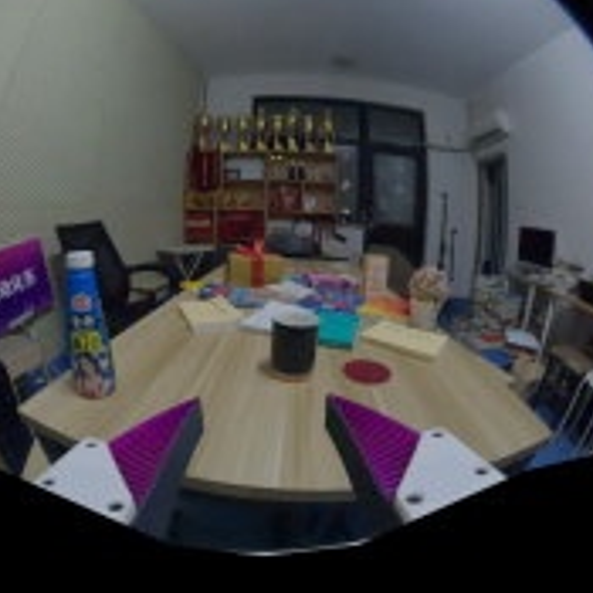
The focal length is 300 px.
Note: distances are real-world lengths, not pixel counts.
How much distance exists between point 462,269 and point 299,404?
416.3 cm

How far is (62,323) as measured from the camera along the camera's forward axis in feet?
4.833

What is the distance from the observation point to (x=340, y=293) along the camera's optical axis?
1027mm

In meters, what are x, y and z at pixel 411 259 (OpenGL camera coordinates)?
(1.577, 0.492, -3.801)

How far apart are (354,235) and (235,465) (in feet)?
11.729

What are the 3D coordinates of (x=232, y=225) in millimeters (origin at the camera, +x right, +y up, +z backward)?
(-763, 854, -3422)

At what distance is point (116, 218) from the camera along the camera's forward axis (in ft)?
6.589

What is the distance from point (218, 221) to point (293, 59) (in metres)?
2.269

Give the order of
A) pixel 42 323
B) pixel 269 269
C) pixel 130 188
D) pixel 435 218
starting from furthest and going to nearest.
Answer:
pixel 435 218
pixel 130 188
pixel 42 323
pixel 269 269

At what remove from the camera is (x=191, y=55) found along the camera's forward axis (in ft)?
7.878

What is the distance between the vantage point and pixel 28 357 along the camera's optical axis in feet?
2.901

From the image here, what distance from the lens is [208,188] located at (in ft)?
10.636

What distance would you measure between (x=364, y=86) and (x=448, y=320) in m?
3.215

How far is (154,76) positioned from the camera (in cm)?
196.1

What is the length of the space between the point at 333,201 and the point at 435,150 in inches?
66.86

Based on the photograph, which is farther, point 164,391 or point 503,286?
point 503,286

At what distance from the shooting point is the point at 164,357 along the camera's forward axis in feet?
1.694

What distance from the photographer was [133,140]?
6.512 ft

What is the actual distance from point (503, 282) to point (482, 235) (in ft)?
5.299

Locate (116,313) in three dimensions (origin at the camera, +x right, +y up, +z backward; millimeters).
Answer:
(-1039, -107, -1498)

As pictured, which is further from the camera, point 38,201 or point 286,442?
point 38,201

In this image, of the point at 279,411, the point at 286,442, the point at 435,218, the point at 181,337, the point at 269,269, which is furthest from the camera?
the point at 435,218

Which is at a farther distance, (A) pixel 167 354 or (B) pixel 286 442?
(A) pixel 167 354
